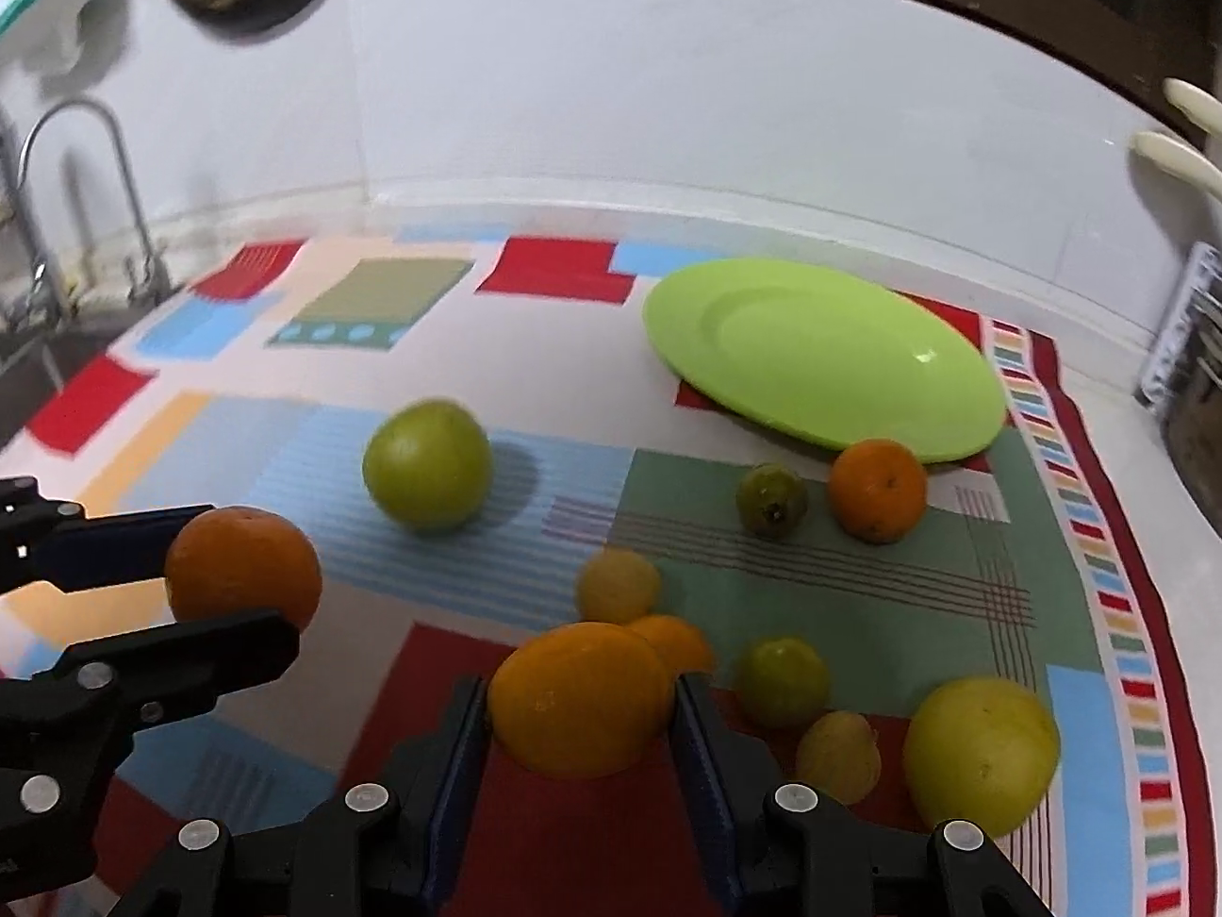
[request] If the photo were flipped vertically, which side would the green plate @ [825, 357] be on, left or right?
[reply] right
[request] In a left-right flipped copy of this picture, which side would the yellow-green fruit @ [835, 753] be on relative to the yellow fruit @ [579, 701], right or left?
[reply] left
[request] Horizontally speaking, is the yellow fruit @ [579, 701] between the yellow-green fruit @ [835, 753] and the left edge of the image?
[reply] yes
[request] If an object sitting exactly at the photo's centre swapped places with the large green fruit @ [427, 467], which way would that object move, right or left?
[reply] left
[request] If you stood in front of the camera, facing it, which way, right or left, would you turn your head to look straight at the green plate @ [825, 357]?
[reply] left
